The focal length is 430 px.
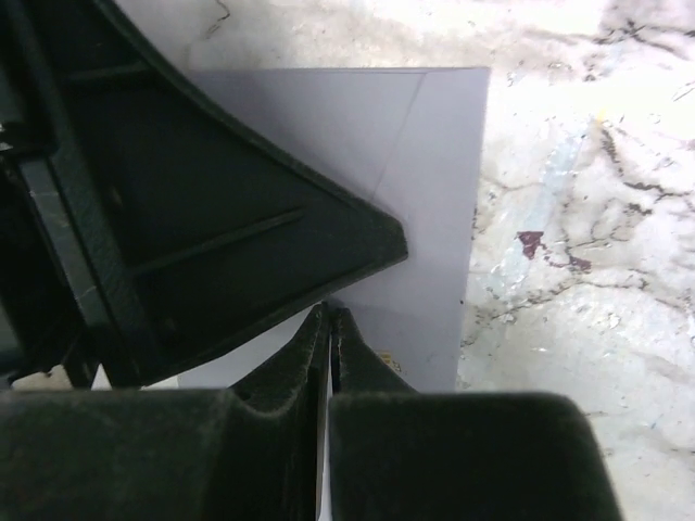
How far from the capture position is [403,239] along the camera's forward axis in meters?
0.132

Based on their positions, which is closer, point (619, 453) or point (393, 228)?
point (393, 228)

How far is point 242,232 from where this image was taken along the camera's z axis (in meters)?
0.103

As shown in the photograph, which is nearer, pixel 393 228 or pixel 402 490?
pixel 402 490

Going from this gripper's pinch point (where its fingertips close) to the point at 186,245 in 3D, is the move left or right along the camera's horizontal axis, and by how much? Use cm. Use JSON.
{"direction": "left", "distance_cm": 3.2}

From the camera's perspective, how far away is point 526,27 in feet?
0.386

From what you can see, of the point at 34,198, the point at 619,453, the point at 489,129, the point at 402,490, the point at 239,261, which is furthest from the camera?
the point at 619,453

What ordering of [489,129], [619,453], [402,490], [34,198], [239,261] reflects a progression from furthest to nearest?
1. [619,453]
2. [489,129]
3. [239,261]
4. [34,198]
5. [402,490]

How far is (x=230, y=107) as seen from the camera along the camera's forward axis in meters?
0.139

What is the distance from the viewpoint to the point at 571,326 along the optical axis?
0.140 meters

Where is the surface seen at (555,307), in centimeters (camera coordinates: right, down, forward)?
(6.7, 1.4, 13.9)

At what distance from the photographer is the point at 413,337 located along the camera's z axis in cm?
15.0

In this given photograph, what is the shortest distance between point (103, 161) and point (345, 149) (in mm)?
71

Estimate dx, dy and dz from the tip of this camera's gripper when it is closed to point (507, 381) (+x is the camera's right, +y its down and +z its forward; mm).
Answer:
(61, 22, 1)

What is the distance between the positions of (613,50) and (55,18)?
5.24 inches

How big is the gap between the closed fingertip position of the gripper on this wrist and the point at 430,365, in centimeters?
3.8

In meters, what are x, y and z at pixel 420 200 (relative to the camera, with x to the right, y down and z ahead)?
(0.022, -0.020, 0.136)

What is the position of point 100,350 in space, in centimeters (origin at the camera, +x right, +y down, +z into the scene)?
(-4.9, 1.7, 8.2)

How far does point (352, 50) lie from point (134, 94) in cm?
6.6

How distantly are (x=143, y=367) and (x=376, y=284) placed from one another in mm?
81

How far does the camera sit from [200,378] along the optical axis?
6.89 inches

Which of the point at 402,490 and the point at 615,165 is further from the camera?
the point at 615,165

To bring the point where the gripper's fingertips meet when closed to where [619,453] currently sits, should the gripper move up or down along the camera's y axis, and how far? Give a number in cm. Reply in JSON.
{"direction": "down", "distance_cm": 4.8}

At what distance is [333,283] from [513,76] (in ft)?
0.259

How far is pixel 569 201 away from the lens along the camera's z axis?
129mm

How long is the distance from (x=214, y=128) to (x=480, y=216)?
0.272 feet

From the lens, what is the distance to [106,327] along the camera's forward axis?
8.2 centimetres
